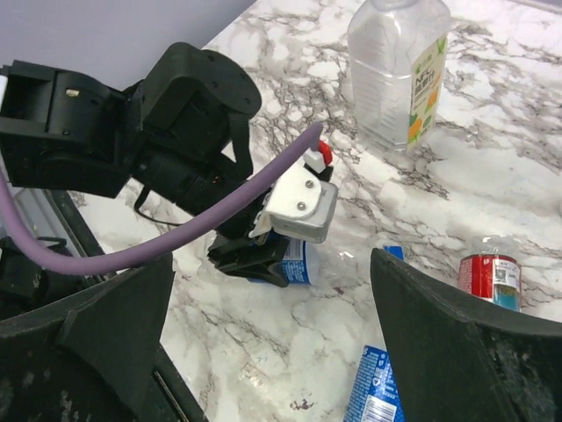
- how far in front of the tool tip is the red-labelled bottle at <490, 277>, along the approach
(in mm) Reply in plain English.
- The remaining forward travel before the fingers are even with the red-labelled bottle at <490, 277> is 70 millimeters.
